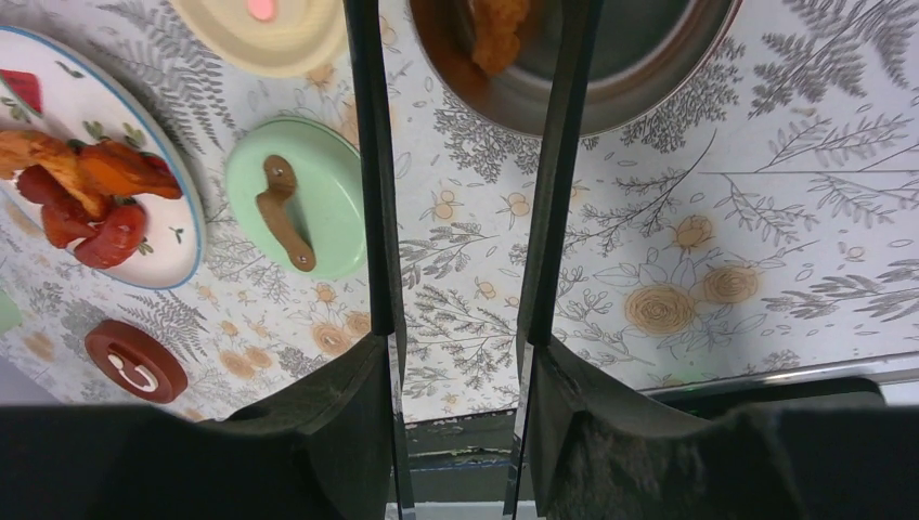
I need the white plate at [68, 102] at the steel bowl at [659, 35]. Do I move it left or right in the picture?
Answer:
Right
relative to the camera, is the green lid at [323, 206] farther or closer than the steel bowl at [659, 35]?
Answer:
Farther
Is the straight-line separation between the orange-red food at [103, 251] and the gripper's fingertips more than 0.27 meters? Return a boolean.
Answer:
True
